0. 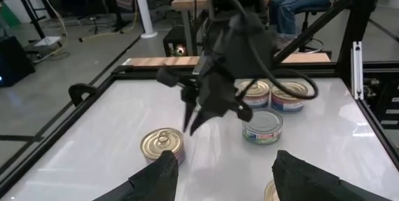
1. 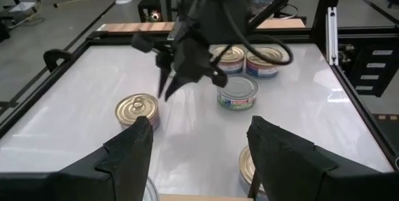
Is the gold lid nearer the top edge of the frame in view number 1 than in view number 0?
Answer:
yes
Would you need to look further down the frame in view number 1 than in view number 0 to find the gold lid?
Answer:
no
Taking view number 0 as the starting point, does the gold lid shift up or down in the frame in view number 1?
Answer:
up
